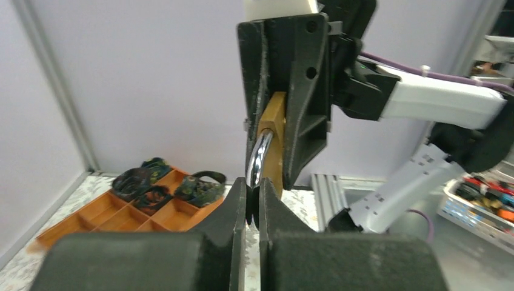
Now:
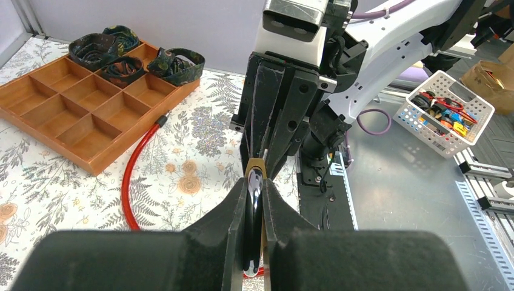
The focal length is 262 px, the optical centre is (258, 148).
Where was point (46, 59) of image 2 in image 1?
[95, 193]
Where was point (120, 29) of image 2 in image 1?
[155, 160]
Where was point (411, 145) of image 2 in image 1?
[469, 245]
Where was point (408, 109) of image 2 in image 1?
[451, 202]
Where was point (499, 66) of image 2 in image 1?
out of view
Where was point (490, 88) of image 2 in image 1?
out of view
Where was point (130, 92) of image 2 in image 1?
[157, 218]
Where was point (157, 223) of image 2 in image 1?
out of view
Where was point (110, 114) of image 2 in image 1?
hidden
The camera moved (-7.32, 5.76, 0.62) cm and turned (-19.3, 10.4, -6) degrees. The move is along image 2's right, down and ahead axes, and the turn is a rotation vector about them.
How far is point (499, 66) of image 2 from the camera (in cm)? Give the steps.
Same point in image 1: out of view, so can't triangulate
Depth by eye ≈ 263.5 cm
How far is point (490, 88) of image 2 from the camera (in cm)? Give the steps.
Same point in image 1: out of view, so can't triangulate
Depth by eye ≈ 246.7 cm
